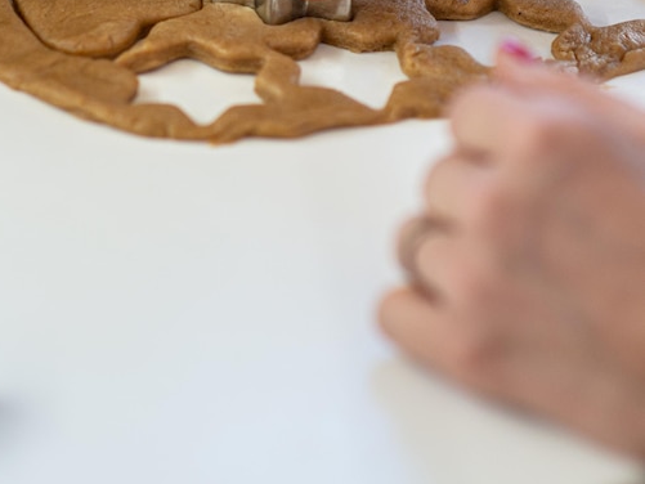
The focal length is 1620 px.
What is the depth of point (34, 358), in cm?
39.4
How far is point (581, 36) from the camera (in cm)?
52.0
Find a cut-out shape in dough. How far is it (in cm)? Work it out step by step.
Location: (99, 0)
Edge pixels: (14, 0), (200, 0)
Span in the image = 200 - 14 = 186 px
True span ≈ 6.0 cm
Depth = focal length · true span / span in the image = 1620 · 6.0 / 186 = 52.3 cm
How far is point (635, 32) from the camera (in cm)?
52.1
